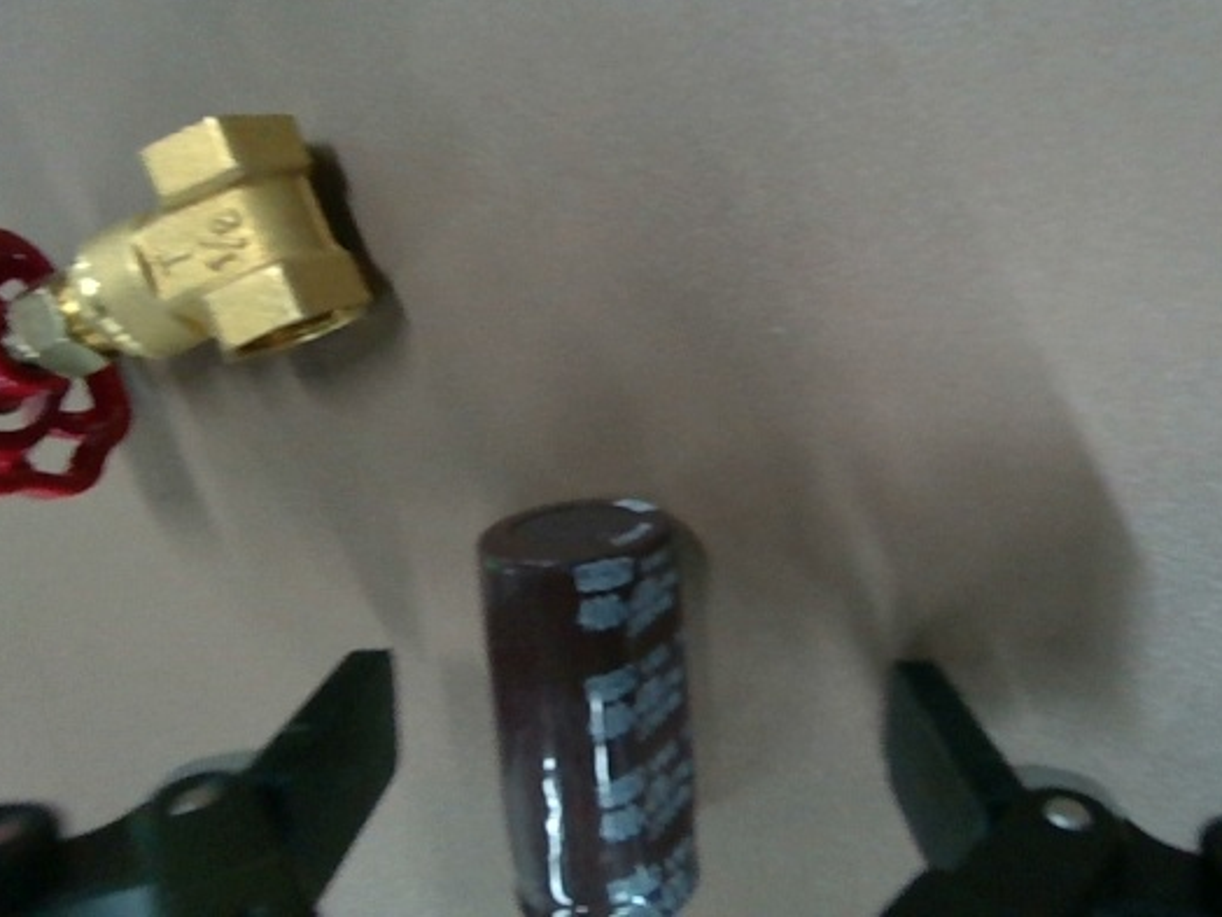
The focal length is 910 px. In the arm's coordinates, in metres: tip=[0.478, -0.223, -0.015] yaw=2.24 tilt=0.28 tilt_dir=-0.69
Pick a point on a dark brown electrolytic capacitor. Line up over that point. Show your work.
Dark brown electrolytic capacitor: at (595, 698)
Spot straight below the gripper: (643, 708)
Error right in the image ≈ 0.006 m (measured in the arm's xy plane; from this camera angle, the point appears left of the landing spot)
Error up in the image ≈ 0.021 m
Image right, in the arm's axes = (cos(yaw), sin(yaw)) = (cos(2.24), sin(2.24)) = (-0.620, 0.784)
Image up, in the arm's axes = (-sin(yaw), cos(yaw)) = (-0.784, -0.620)
Move = error right · image right + error up · image up = 0.006 · (-0.620, 0.784) + 0.021 · (-0.784, -0.620) = (-0.020, -0.008) m
Goal = tip + move = (0.478, -0.223) + (-0.020, -0.008) = (0.458, -0.231) m
Length of the move = √((-0.020)² + (-0.008)²) = 0.022 m
Lined up to begin with (within 0.02 m)? 0.022 ≥ 0.02, so no
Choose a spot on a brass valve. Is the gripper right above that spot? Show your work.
Brass valve: at (225, 243)
Spot straight below the gripper: (643, 708)
Error right in the image ≈ -0.053 m
Error up in the image ≈ 0.086 m
Image right, in the arm's axes = (cos(yaw), sin(yaw)) = (cos(2.24), sin(2.24)) = (-0.620, 0.784)
Image up, in the arm's axes = (-sin(yaw), cos(yaw)) = (-0.784, -0.620)
Move = error right · image right + error up · image up = -0.053 · (-0.620, 0.784) + 0.086 · (-0.784, -0.620) = (-0.035, -0.095) m
Goal = tip + move = (0.478, -0.223) + (-0.035, -0.095) = (0.443, -0.318) m
Length of the move = √((-0.035)² + (-0.095)²) = 0.101 m
Lined up (within 0.02 m)? 0.101 ≥ 0.02, so no
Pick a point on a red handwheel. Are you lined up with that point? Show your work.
Red handwheel: at (8, 393)
Spot straight below the gripper: (643, 708)
Error right in the image ≈ -0.098 m
Error up in the image ≈ 0.062 m
Image right, in the arm's axes = (cos(yaw), sin(yaw)) = (cos(2.24), sin(2.24)) = (-0.620, 0.784)
Image up, in the arm's axes = (-sin(yaw), cos(yaw)) = (-0.784, -0.620)
Move = error right · image right + error up · image up = -0.098 · (-0.620, 0.784) + 0.062 · (-0.784, -0.620) = (0.012, -0.115) m
Goal = tip + move = (0.478, -0.223) + (0.012, -0.115) = (0.490, -0.338) m
Length of the move = √(0.012² + (-0.115)²) = 0.116 m
Lined up (within 0.02 m)? 0.116 ≥ 0.02, so no
